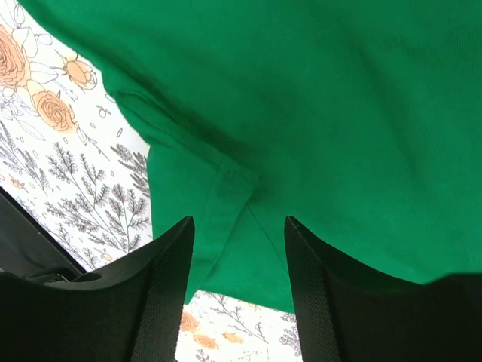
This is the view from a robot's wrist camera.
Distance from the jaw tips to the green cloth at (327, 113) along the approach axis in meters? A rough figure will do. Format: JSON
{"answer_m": 0.03}
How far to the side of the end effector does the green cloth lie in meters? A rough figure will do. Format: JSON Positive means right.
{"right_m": 0.04}
